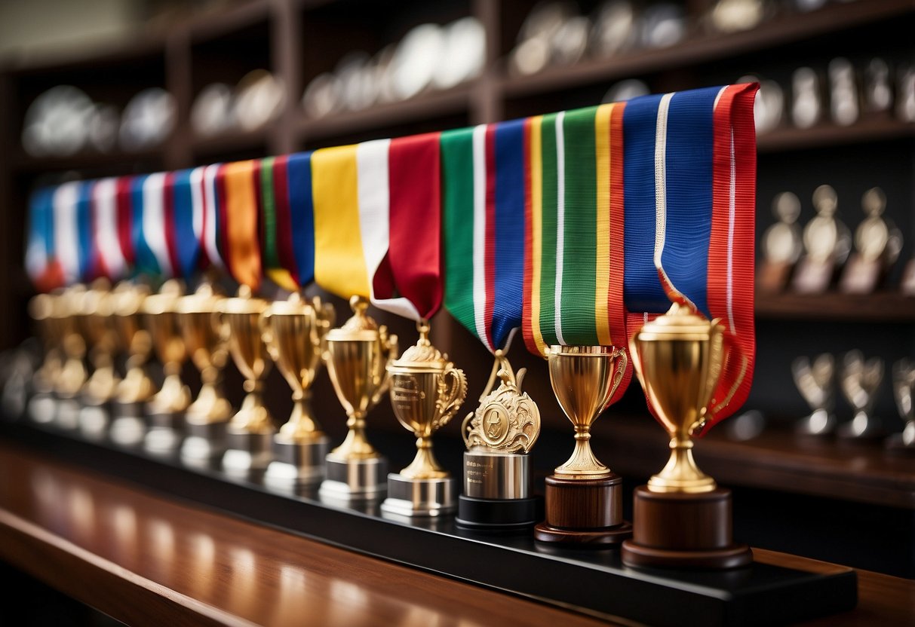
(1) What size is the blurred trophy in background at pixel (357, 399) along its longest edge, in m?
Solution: 0.16
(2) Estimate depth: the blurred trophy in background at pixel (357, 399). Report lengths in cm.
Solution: 123
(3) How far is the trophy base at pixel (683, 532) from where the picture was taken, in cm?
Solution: 96
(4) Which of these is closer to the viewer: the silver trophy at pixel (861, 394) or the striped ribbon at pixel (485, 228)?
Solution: striped ribbon
